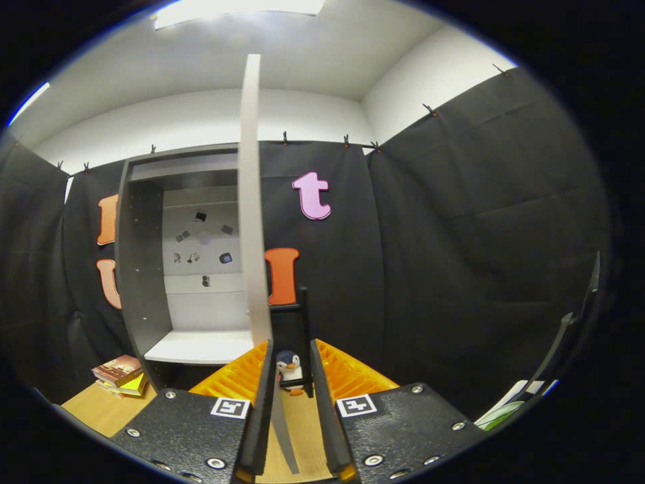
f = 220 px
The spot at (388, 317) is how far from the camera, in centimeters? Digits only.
113.2

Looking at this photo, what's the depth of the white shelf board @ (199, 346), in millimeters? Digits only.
488

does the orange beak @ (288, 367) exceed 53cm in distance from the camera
Yes

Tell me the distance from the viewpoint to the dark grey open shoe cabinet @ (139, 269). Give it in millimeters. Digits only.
457

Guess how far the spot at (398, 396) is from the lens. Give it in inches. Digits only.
2.5

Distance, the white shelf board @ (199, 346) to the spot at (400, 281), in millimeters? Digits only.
997

